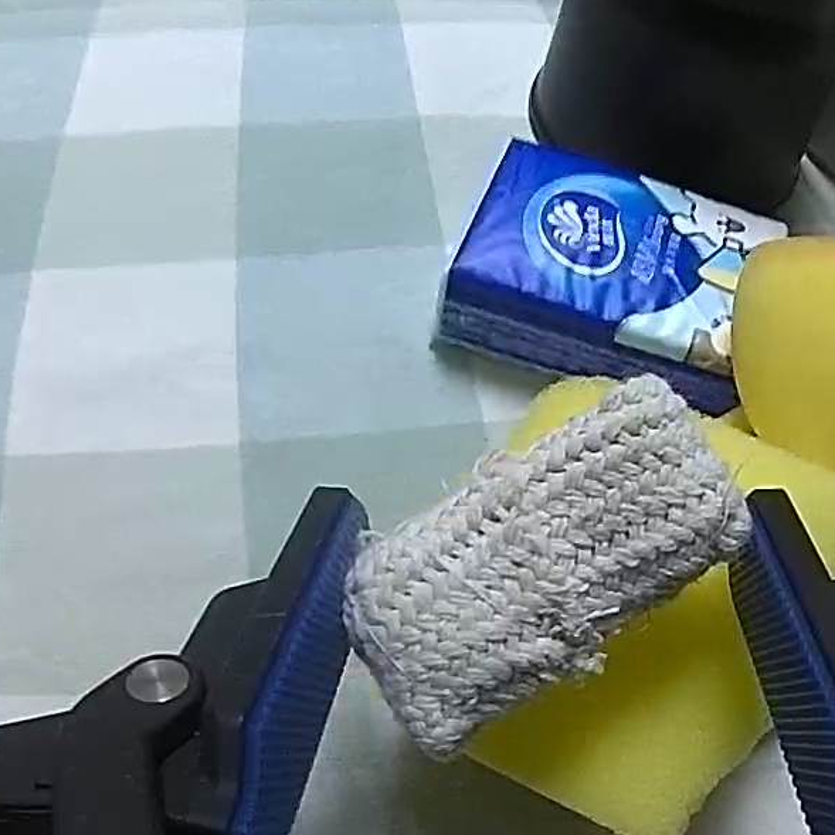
### Width across the grey knit roll, please. Use centimeters. Answer in JSON.
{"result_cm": 2.9}

### Distance of the black cylinder from the lens, in centimeters? Answer in JSON.
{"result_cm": 20.5}

### Not the pixel distance, the real one: how far is the yellow ball near (831, 333) from the black cylinder near (705, 13), in centimeters? Answer in JSON.
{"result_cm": 9.6}

